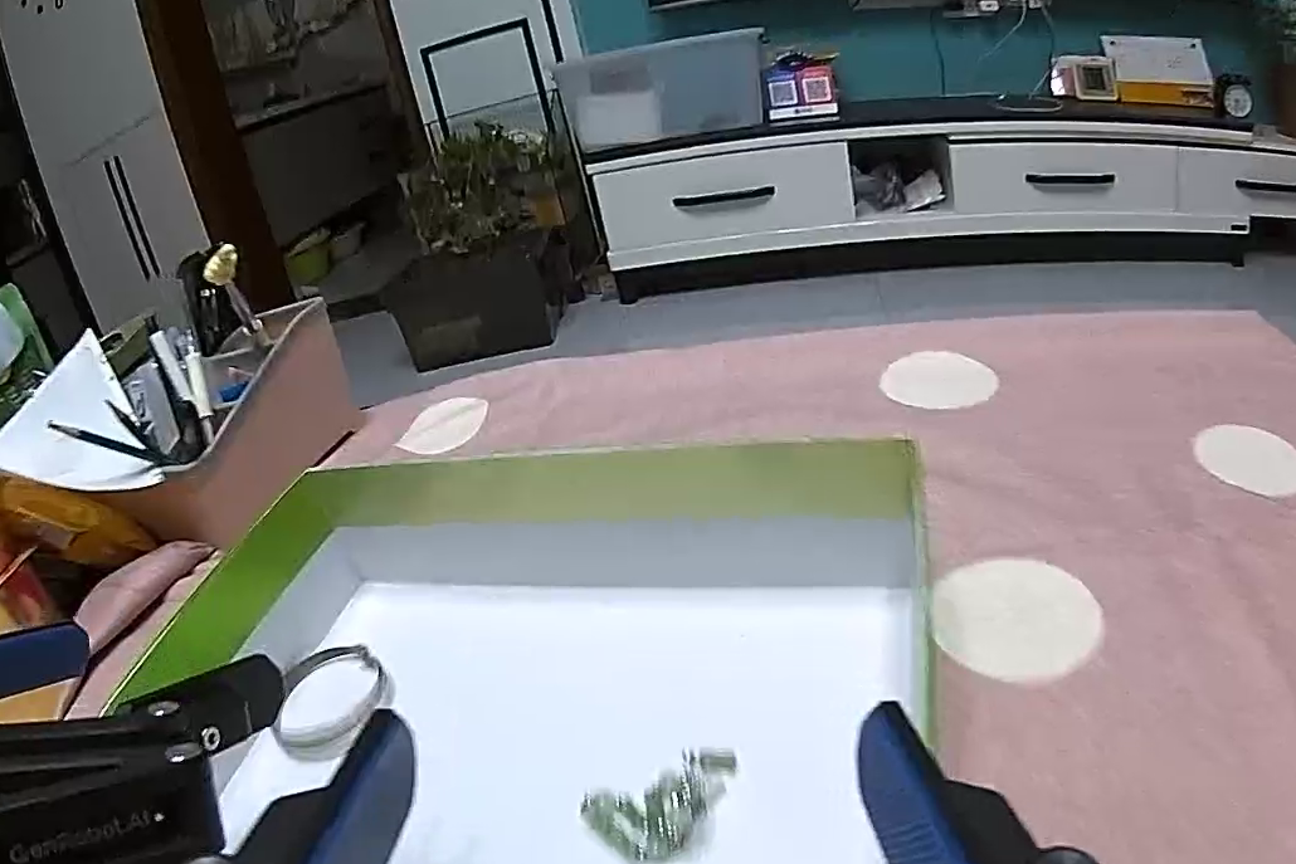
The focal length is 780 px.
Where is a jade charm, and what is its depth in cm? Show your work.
Pixel: (654, 828)
Edge pixels: (601, 839), (725, 786)
Apparent size = sqrt((725 - 601)^2 + (839 - 786)^2) = 135 px
Real size ≈ 4.5 cm
Distance = focal length * real size / apparent size = 780 * 4.5 / 135 = 26.0 cm
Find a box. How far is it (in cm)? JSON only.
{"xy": [585, 616], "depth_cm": 33.2}
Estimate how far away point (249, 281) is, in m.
2.429
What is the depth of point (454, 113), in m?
1.913
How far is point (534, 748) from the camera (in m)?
0.279
